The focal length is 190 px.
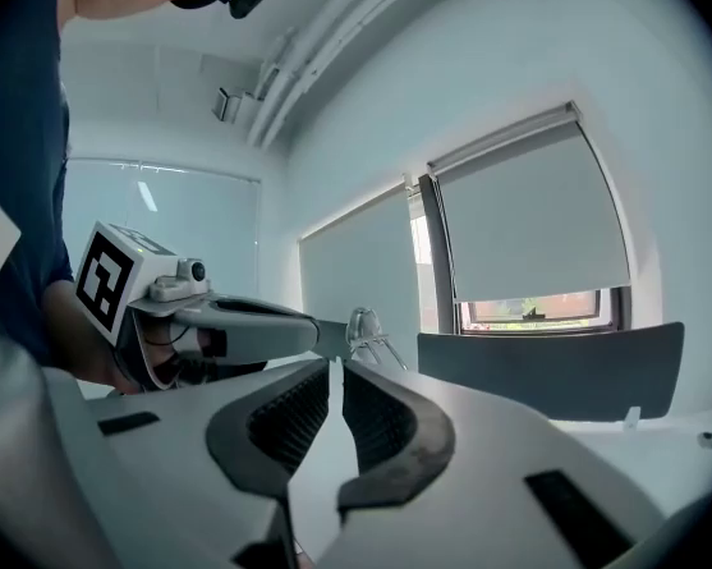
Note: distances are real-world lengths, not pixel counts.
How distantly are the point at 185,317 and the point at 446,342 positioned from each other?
66.4 centimetres

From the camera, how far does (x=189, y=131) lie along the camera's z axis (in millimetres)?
1069

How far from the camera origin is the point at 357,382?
8.9cm

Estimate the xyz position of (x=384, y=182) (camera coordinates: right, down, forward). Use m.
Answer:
(0.159, -0.553, 0.962)

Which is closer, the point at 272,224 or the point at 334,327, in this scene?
the point at 334,327

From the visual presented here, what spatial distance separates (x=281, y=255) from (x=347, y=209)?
0.822m

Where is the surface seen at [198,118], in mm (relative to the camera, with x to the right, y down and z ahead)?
(-1477, -1558, 1096)

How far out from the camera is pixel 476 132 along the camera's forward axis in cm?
59.6

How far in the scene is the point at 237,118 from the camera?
1.286 m

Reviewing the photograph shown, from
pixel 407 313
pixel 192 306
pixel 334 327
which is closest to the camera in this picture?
pixel 192 306

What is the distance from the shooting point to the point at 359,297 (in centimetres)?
116.7

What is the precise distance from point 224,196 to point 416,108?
5.232 feet

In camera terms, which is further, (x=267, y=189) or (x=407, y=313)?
(x=267, y=189)

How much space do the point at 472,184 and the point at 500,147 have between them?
20.5 cm

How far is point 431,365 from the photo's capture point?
25.10 inches

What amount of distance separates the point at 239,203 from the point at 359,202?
3.684ft

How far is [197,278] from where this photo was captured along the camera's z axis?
0.142 meters

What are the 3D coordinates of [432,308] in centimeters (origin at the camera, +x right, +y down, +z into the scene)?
(37.4, 12.1, 91.6)

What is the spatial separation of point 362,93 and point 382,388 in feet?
4.990

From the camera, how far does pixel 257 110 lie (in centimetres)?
126.5

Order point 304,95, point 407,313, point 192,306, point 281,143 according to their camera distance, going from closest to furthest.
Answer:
point 192,306
point 407,313
point 304,95
point 281,143

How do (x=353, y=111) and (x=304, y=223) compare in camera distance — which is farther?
(x=304, y=223)

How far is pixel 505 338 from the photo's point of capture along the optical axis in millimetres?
464
